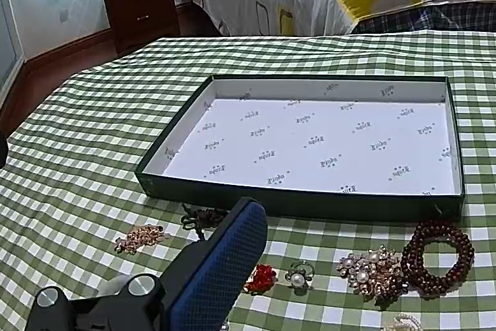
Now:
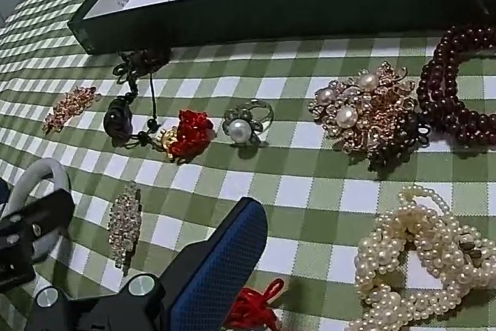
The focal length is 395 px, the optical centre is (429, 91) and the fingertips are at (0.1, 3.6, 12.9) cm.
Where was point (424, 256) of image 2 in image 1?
out of view
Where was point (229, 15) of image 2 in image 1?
[277, 201]
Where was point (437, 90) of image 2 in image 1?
[412, 263]
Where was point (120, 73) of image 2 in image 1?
[186, 222]
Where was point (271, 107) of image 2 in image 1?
[312, 266]
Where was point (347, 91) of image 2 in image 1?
[360, 261]
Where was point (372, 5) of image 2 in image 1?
[370, 206]
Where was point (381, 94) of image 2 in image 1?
[381, 264]
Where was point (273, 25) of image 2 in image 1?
[305, 211]
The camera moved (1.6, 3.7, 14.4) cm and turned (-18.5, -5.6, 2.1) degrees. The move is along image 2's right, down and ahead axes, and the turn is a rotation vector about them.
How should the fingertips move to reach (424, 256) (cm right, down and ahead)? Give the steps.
Same point in image 1: out of view, so can't triangulate
Estimated depth ≈ 12.8 cm
Right of the camera ≈ -0.2 cm
Down from the camera ≈ 5.7 cm
From the fingertips = (right, down, depth) − fingertips = (-0.2, 5.7, 12.8) − (0.1, 3.6, 12.9) = (-0.3, 2.1, -0.1) cm
Between the fingers? no
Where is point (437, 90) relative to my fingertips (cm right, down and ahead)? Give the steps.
Same point in image 1: (412, 263)
Lens distortion: too large to triangulate
Estimated depth ≈ 16.6 cm
Right of the camera = (x − centre x) × depth ÷ focal length = (437 − 429) × 16.6 ÷ 395 = 0.3 cm
Down from the camera = (y − centre y) × depth ÷ focal length = (90 − 91) × 16.6 ÷ 395 = 0.0 cm
From the fingertips = (right, down, depth) − fingertips = (0.3, 0.0, 16.6) − (0.1, 3.6, 12.9) = (0.2, -3.6, 3.7) cm
Between the fingers? no
